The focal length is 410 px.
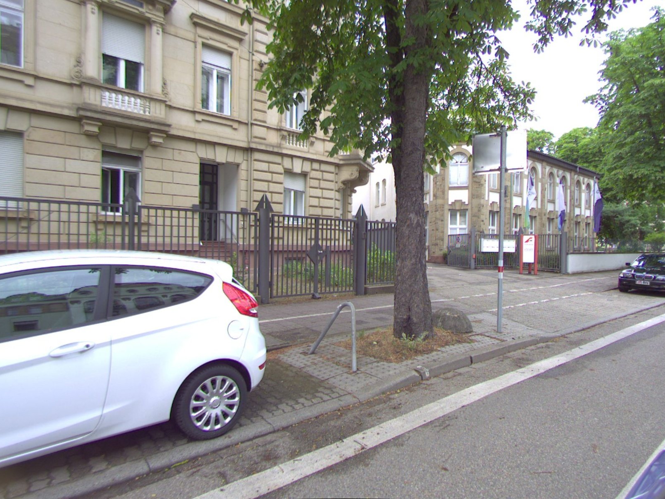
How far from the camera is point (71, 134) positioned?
11.9 m

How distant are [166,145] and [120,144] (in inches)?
53.8

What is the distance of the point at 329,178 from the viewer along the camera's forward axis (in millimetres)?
17611

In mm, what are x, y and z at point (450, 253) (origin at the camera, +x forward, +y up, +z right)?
(23562, -187, 6807)

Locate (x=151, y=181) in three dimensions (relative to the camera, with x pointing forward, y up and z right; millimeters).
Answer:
(13282, 2093, -5752)

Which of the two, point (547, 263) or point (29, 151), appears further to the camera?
point (547, 263)

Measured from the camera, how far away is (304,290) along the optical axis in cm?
1136

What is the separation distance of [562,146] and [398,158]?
164 ft

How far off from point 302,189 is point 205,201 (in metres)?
3.92

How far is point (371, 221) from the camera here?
1128cm

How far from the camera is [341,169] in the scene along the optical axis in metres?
17.9

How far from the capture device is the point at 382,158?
6899mm

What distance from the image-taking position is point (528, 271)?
19.4 metres

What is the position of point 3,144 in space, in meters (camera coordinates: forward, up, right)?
(11.19, 2.67, -8.71)

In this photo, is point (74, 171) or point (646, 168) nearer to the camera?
point (74, 171)

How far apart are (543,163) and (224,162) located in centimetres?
2542

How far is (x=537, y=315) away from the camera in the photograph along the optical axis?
899 centimetres

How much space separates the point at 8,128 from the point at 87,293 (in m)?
11.0

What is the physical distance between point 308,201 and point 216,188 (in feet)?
12.0

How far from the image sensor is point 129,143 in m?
12.9

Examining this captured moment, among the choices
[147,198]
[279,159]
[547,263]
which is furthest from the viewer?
[547,263]

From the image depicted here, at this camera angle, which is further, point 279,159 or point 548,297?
point 279,159

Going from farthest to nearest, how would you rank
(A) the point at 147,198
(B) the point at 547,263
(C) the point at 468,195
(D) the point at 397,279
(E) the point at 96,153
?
(C) the point at 468,195 → (B) the point at 547,263 → (A) the point at 147,198 → (E) the point at 96,153 → (D) the point at 397,279
